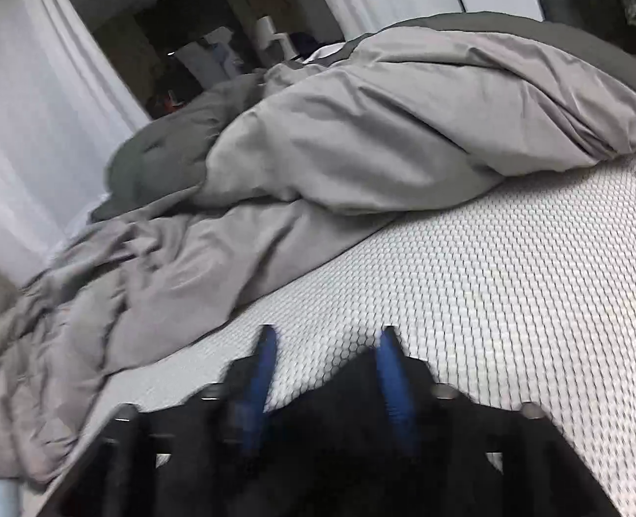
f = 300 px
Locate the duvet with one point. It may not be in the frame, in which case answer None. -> 387,129
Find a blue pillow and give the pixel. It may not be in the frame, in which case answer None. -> None
